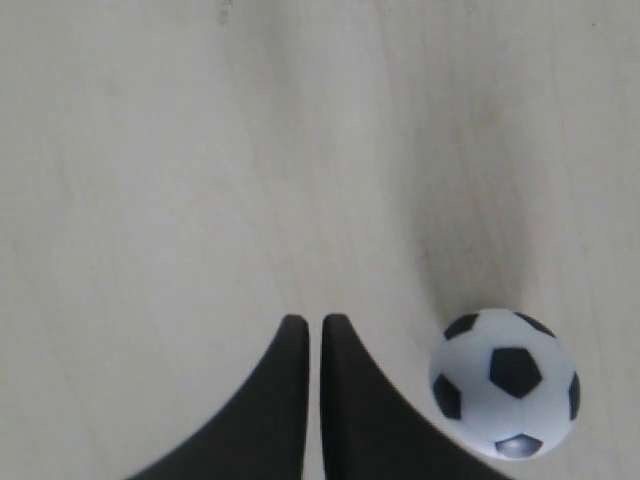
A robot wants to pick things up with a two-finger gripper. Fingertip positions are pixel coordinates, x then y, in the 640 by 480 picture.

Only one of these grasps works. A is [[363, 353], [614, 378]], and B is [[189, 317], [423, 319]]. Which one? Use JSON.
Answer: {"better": "A", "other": "finger_hits_object"}

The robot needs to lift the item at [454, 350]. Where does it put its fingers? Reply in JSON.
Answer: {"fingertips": [[392, 391], [591, 312]]}

